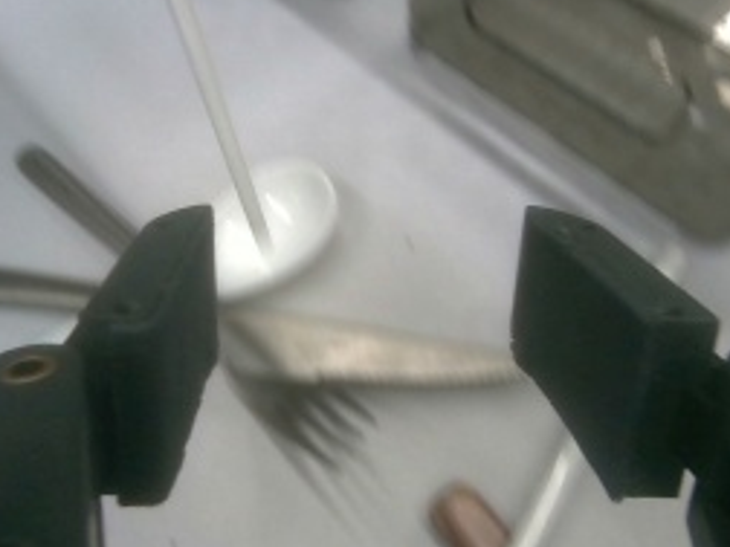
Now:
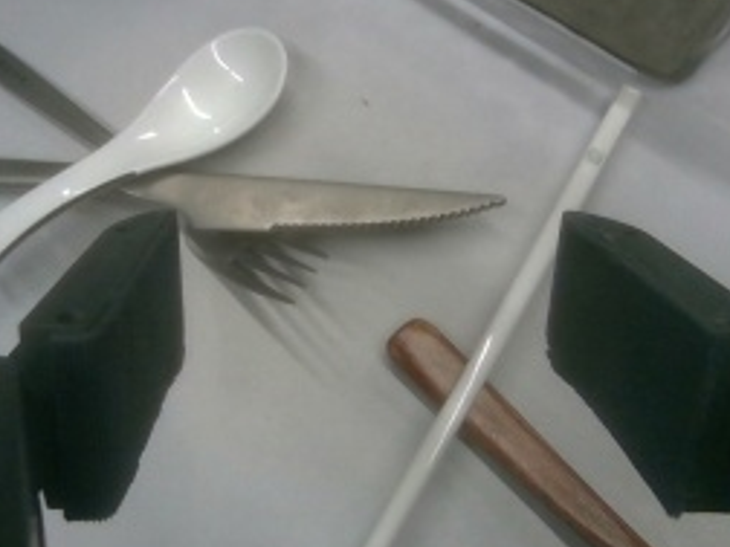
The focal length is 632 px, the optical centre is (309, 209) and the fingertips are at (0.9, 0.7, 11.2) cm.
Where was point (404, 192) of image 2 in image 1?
[448, 346]
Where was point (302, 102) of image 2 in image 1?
[350, 241]
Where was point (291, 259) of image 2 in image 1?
[336, 414]
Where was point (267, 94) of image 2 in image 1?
[315, 233]
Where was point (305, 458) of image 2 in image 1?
out of view
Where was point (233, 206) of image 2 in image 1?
[278, 350]
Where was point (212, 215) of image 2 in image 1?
[257, 357]
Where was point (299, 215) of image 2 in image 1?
[344, 363]
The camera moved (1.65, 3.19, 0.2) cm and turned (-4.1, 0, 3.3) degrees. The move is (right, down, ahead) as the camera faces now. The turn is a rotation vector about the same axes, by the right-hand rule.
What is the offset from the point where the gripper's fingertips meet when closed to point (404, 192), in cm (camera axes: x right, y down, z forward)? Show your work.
Match in image 1: (448, 346)
Lens distortion: small
Without the rotation = (448, 346) rotated by (4.1, 0, -3.3) degrees = (453, 291)
Parallax in y = 291 - 192 = 99 px
Pixels from centre = 291 - 209 = 82 px
Depth = (focal length × move down - pixels from centre × move ahead) / parallax = (632 × 3.19 - 82 × 0.2) / 99 = (2016.08 - 16.4) / 99 = 1999.68 / 99 = 20.2 cm
Right of the camera = (x - centre x) × depth / focal length = (404 - 309) × 20.2 / 632 = 3.0 cm
Down from the camera = (y - centre y) × depth / focal length = (192 - 209) × 20.2 / 632 = -0.5 cm
Offset = (right, down, depth) - fingertips = (3.0, -0.5, 20.2) - (0.9, 0.7, 11.2) = (2.1, -1.2, 9.0) cm
Is that point where the fingertips would close? no
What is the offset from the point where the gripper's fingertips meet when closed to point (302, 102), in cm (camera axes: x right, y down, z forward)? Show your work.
Match in image 1: (350, 241)
Lens distortion: small
Without the rotation = (350, 241) rotated by (4.1, 0, -3.3) degrees = (350, 193)
Parallax in y = 193 - 102 = 91 px
Pixels from centre = 193 - 209 = -16 px
Depth = (focal length × move down - pixels from centre × move ahead) / parallax = (632 × 3.19 - (-16) × 0.2) / 91 = (2016.08 - (-3.2)) / 91 = 2019.28 / 91 = 22.2 cm
Right of the camera = (x - centre x) × depth / focal length = (302 - 309) × 22.2 / 632 = -0.2 cm
Down from the camera = (y - centre y) × depth / focal length = (102 - 209) × 22.2 / 632 = -3.8 cm
Offset = (right, down, depth) - fingertips = (-0.2, -3.8, 22.2) - (0.9, 0.7, 11.2) = (-1.1, -4.5, 11.0) cm
Is that point where the fingertips would close? no
